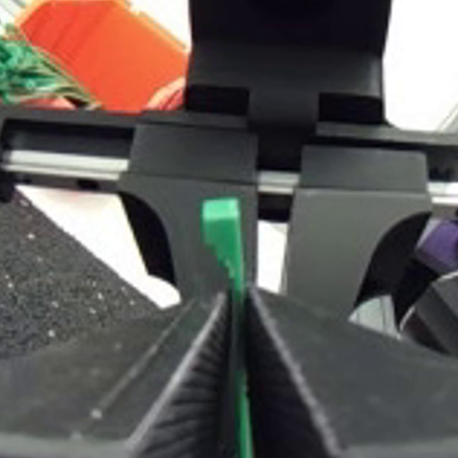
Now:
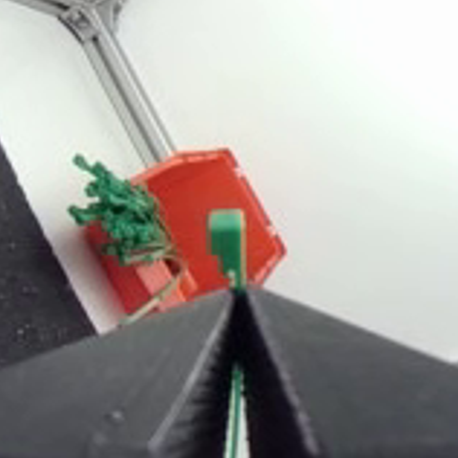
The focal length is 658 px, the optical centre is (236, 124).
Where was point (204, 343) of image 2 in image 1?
on the gripper
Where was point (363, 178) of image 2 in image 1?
out of view
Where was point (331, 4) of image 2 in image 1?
out of view
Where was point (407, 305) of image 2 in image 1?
hidden
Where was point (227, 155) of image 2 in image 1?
out of view
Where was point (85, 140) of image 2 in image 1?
out of view
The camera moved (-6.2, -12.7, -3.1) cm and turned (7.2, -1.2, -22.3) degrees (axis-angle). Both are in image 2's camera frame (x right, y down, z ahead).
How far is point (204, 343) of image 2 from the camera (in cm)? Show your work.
Same point in image 1: it moves with the camera, so can't triangulate
Estimated depth ≈ 7.8 cm
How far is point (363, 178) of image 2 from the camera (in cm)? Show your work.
Same point in image 1: out of view, so can't triangulate
Estimated depth ≈ 86.1 cm
